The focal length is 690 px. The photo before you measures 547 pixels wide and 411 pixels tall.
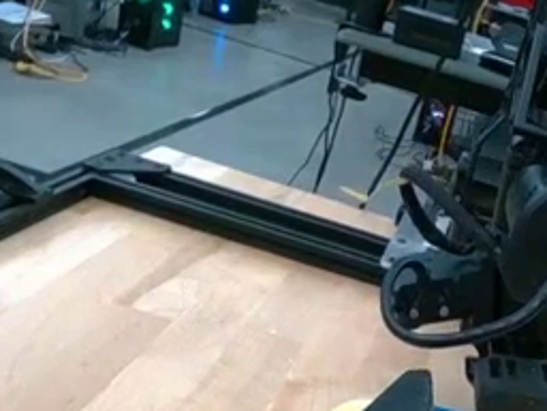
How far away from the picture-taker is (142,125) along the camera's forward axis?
3.63 m

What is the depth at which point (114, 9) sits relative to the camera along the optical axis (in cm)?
502.4

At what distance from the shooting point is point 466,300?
15.48 inches

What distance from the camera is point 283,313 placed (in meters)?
0.57

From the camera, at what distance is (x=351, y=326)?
57.1cm

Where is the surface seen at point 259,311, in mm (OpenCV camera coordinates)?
(-9, 86, 571)

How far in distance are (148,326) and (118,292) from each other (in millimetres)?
51

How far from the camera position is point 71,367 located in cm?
47.1

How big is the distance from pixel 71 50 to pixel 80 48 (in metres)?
0.09

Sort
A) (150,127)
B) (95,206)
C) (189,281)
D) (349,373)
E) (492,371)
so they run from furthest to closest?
(150,127), (95,206), (189,281), (349,373), (492,371)

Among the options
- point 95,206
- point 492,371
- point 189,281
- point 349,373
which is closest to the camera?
point 492,371

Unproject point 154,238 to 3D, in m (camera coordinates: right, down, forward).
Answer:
(-0.100, 0.031, 0.658)

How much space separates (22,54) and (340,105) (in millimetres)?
3174

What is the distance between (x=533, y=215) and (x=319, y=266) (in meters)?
0.37

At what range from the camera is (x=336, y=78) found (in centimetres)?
121.6

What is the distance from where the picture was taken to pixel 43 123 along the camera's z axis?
11.136 feet

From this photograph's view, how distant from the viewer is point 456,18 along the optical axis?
109.6 centimetres

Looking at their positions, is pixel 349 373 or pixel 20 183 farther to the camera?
pixel 20 183

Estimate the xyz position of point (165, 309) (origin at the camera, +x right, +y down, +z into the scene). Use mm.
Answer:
(-78, 80, 553)

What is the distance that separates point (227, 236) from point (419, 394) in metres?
0.60

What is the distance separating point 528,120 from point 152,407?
11.16 inches

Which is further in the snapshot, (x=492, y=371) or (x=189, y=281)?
(x=189, y=281)
